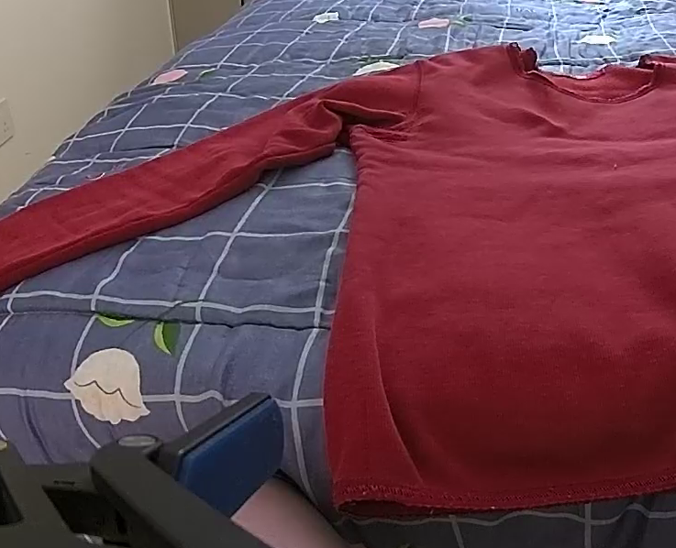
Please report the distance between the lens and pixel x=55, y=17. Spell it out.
Sixty-one inches
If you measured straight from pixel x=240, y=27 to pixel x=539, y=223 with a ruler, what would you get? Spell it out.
Twenty-seven inches
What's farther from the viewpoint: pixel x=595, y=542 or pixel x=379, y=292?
Pixel x=379, y=292
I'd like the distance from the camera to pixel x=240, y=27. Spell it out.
Thirty-six inches
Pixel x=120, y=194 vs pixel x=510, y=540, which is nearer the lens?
Pixel x=510, y=540
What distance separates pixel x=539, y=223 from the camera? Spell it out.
Sixteen inches
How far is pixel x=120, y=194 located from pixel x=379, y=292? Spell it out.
Nine inches
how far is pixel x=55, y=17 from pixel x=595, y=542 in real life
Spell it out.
Sixty-seven inches
